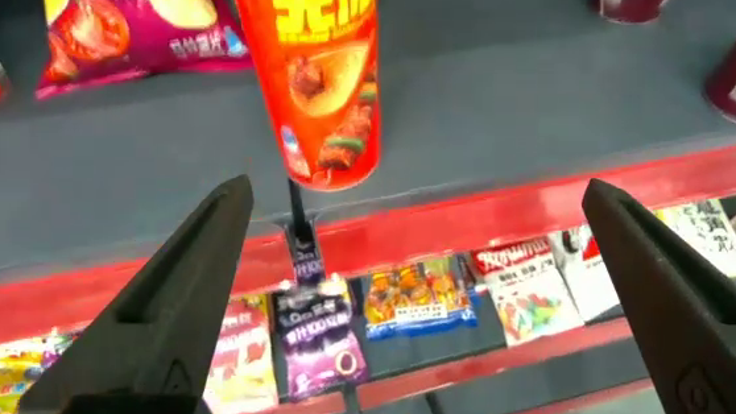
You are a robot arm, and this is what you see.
Input: Tell me the distance from the viewpoint to pixel (114,0). Give it in centimetres.
Output: 30.6 cm
Input: Tell me the distance from the viewpoint to pixel (697,194). Give it in centimetres.
Output: 28.2 cm
Input: Tell me the distance from the viewpoint to pixel (476,191). Give it in centimetres.
Output: 26.3 cm
Input: Tell me the distance from the viewpoint to pixel (335,214). Give it in centimetres.
Output: 25.8 cm
Input: Tell me the distance from the viewpoint to pixel (343,168). Give it in centimetres.
Output: 25.5 cm
Input: Tell me the distance from the viewpoint to pixel (492,30). Give it in centimetres.
Output: 36.7 cm
Input: Does pixel (522,153) lie beyond 70 cm of the camera?
Output: no
